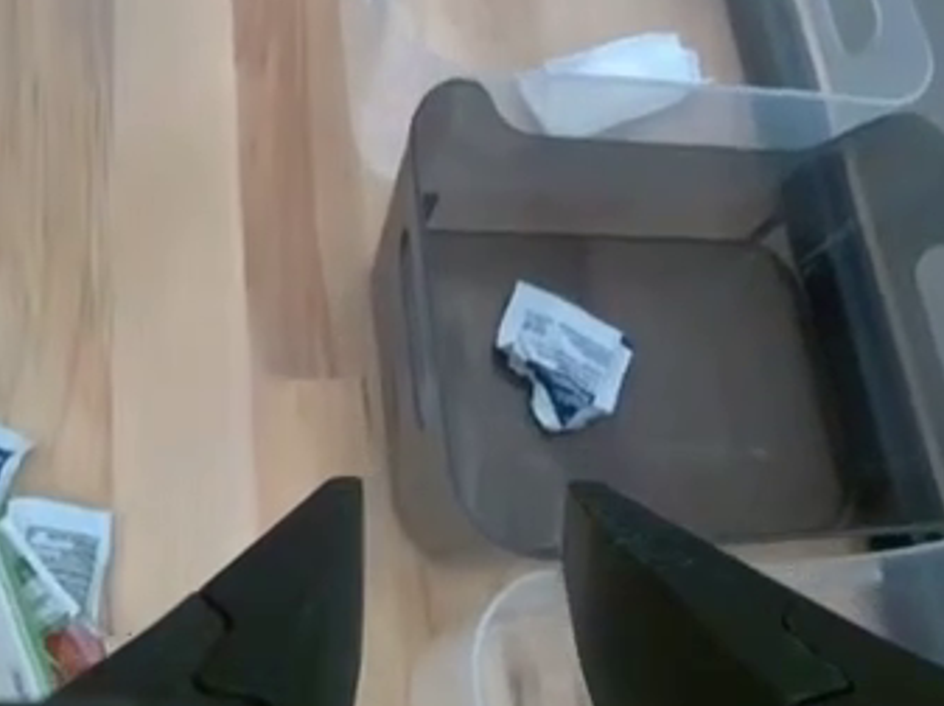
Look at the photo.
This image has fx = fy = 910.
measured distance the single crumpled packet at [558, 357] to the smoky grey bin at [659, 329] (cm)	5
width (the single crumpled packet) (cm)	5
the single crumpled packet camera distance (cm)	31
